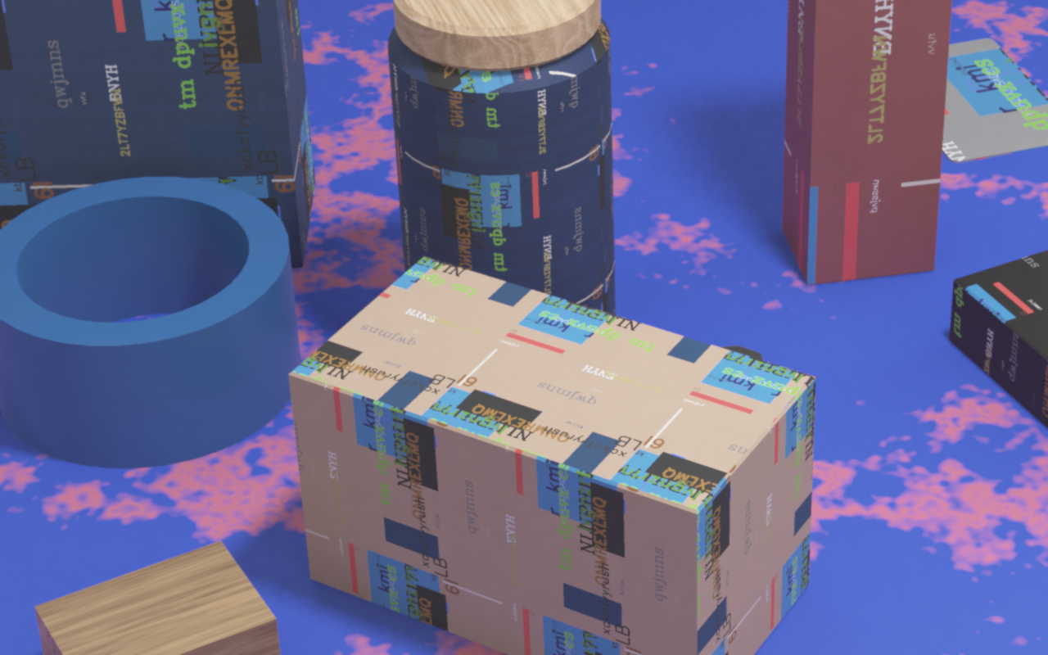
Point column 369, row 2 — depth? roughly 108.3 cm
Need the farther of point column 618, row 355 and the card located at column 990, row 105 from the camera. the card located at column 990, row 105
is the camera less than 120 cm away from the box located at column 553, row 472 yes
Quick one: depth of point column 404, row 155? roughly 81.2 cm
